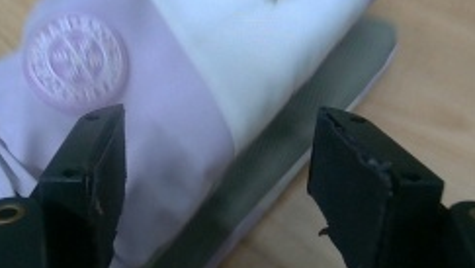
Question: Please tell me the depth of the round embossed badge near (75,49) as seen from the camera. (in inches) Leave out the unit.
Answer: 4.8

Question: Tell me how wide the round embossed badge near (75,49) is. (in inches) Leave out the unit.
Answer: 1.1

